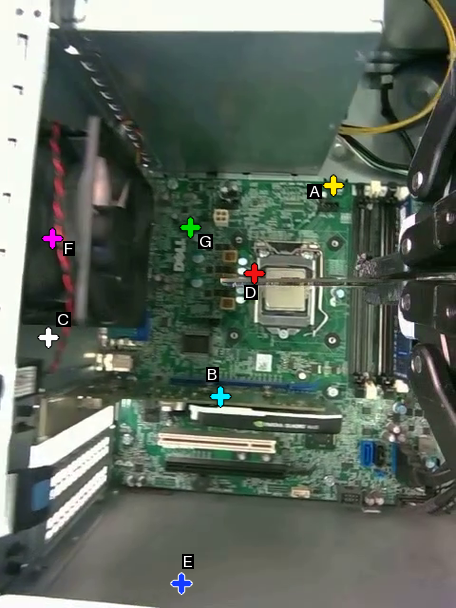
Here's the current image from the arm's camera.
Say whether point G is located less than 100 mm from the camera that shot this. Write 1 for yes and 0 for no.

0

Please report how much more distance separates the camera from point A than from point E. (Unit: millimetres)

That's about 107 mm.

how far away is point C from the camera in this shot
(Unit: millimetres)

Somewhere near 166 mm.

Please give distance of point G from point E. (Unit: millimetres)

Around 233 mm.

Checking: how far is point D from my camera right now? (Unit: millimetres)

The depth is 292 mm.

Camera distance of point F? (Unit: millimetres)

Close to 155 mm.

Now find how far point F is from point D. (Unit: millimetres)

I'd say 165 mm.

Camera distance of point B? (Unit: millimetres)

Roughly 234 mm.

